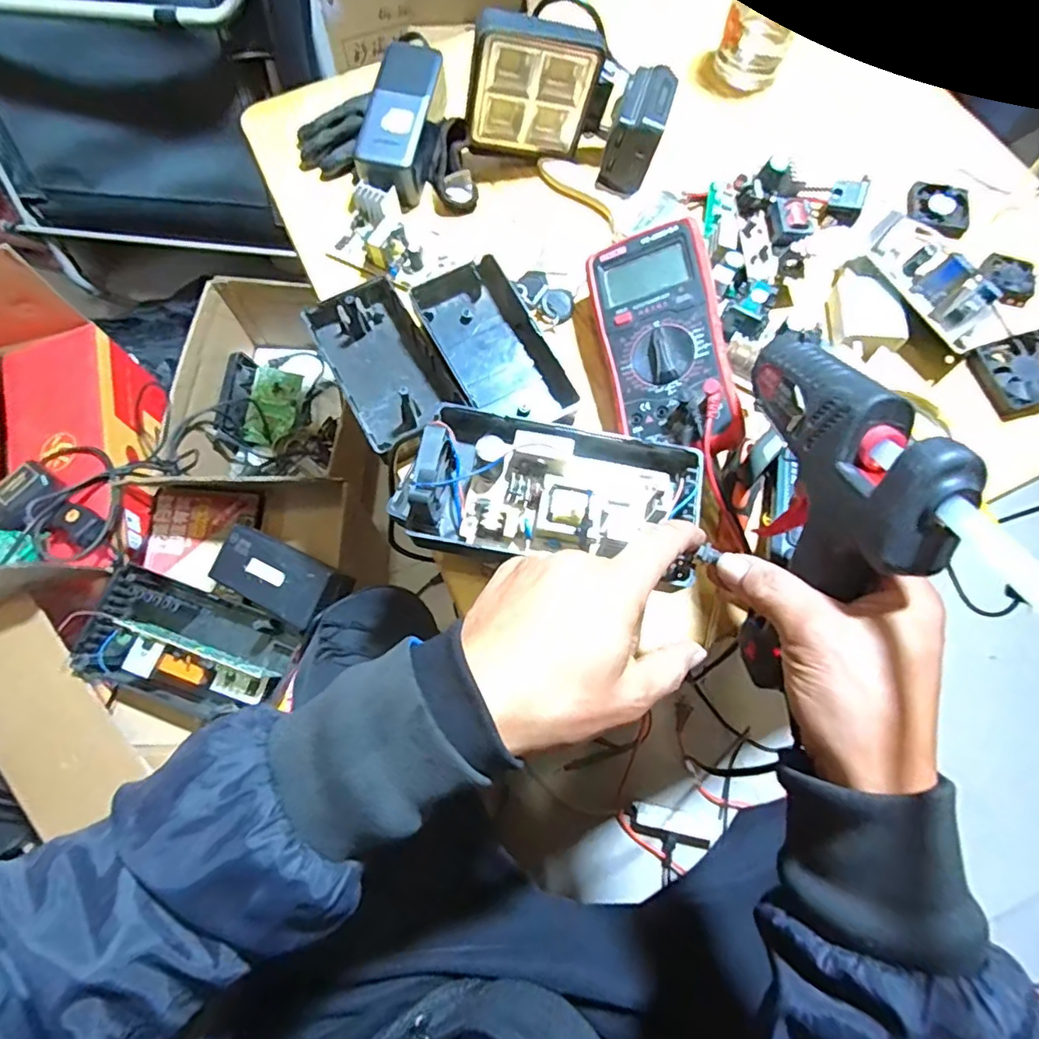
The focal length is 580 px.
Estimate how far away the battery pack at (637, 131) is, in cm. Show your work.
Edge pixels: (658, 65), (615, 194)
True size ≈ 12.2 cm
Apparent size = √((658 - 615)² + (194 - 65)²) = 136 px
Distance from the camera = focal length · true size / apparent size = 580 · 12.2 / 136 = 52.0 cm
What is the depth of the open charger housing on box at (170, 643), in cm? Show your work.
Edge pixels: (89, 615), (275, 690)
True size ≈ 22.2 cm
Apparent size = √((275 - 89)² + (690 - 615)²) = 201 px
Distance from the camera = focal length · true size / apparent size = 580 · 22.2 / 201 = 64.1 cm
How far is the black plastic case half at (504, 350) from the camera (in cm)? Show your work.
Edge pixels: (472, 262), (570, 424)
True size ≈ 15.3 cm
Apparent size = √((570 - 472)² + (424 - 262)²) = 189 px
Distance from the camera = focal length · true size / apparent size = 580 · 15.3 / 189 = 47.0 cm
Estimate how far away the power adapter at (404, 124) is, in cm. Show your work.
Edge pixels: (421, 43), (383, 190)
True size ≈ 13.9 cm
Apparent size = √((421 - 383)² + (190 - 43)²) = 152 px
Distance from the camera = focal length · true size / apparent size = 580 · 13.9 / 152 = 53.0 cm
